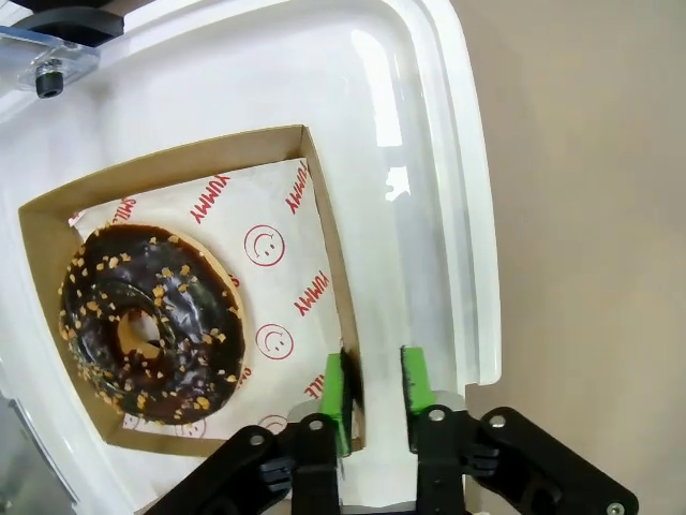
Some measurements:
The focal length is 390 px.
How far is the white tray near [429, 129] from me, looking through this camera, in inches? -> 5.4 inches from the camera.
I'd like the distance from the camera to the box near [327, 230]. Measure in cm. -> Depth: 14.8 centimeters.
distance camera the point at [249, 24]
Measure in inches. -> 4.9 inches or so.
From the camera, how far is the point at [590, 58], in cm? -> 15.0 centimeters, roughly.
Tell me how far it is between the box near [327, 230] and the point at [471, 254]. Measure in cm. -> Best guess: 5.8 centimeters.
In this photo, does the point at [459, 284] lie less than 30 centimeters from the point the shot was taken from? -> Yes.
